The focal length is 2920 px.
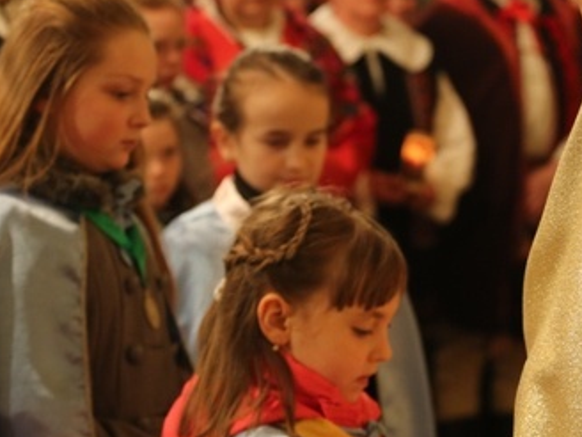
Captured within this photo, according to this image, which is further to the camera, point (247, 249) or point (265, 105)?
point (265, 105)

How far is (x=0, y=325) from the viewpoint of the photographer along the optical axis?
537 cm

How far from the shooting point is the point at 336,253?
182 inches

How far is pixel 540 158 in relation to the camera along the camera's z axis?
1070 cm

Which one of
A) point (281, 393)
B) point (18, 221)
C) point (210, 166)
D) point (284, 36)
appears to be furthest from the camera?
point (284, 36)

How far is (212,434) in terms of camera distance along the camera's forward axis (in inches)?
180

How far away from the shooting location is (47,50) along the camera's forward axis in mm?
5529

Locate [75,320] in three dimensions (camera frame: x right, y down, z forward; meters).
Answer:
(-0.40, 0.19, 5.39)

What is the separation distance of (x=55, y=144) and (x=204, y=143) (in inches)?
99.7

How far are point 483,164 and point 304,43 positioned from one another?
1.24 metres

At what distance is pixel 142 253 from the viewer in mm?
5677

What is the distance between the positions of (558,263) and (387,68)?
20.3ft

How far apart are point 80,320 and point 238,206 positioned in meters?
0.83

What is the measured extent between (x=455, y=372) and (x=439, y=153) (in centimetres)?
99

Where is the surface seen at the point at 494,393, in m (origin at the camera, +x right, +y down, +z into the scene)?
(0.75, 0.65, 10.79)

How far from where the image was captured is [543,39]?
35.1 ft

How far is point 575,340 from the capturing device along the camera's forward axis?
3.72 metres

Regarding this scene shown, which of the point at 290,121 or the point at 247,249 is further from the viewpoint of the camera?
the point at 290,121

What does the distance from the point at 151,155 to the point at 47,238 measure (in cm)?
192

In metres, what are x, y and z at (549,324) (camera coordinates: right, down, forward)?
(0.34, 0.14, 3.80)

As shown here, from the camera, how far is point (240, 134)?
20.7 feet

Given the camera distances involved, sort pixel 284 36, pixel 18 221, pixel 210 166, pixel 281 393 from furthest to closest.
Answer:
pixel 284 36, pixel 210 166, pixel 18 221, pixel 281 393

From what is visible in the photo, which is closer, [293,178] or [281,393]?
[281,393]
